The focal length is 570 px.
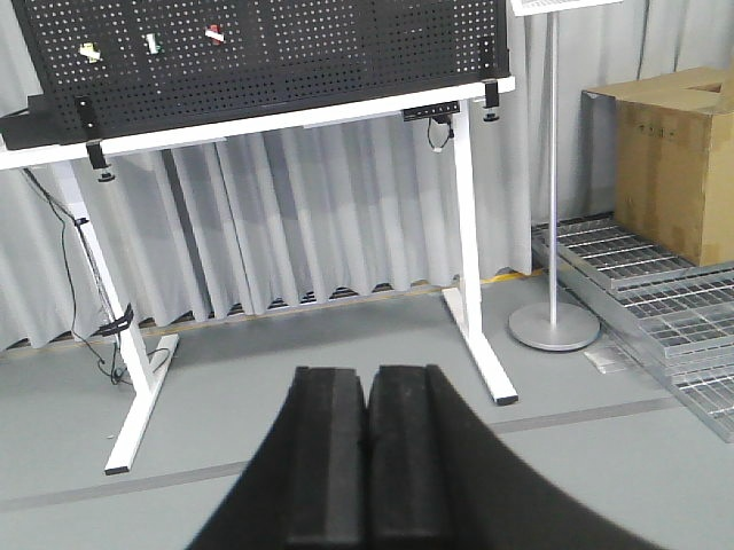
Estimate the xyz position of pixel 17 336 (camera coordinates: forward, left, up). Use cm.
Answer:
(220.8, 133.7, -30.5)

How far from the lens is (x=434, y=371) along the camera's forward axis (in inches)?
4.54

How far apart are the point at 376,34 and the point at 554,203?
0.779 meters

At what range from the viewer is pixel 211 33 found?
1.160m

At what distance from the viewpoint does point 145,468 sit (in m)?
1.505

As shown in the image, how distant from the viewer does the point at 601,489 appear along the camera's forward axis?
1240 millimetres

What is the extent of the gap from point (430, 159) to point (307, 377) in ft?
6.414

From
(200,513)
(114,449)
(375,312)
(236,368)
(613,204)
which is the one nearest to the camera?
(200,513)

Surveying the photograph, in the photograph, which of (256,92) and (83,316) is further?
(83,316)

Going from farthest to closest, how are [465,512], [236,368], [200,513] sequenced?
[236,368] → [200,513] → [465,512]

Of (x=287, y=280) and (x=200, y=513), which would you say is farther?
(x=287, y=280)

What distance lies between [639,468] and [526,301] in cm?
82.3

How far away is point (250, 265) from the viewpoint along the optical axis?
210.0cm

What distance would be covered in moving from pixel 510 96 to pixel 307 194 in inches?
30.90

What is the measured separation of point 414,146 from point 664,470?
1244 mm

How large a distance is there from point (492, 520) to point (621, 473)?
4.590 ft

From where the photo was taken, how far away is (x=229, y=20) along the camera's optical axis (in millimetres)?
1164

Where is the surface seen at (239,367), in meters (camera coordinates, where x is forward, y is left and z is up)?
(1.892, 0.419, -0.366)

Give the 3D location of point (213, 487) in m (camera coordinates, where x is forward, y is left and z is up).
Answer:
(1.398, 0.369, -0.564)

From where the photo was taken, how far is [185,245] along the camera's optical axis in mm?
2064

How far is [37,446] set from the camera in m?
1.640

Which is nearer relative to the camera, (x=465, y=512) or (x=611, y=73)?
(x=465, y=512)

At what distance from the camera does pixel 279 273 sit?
2.156m
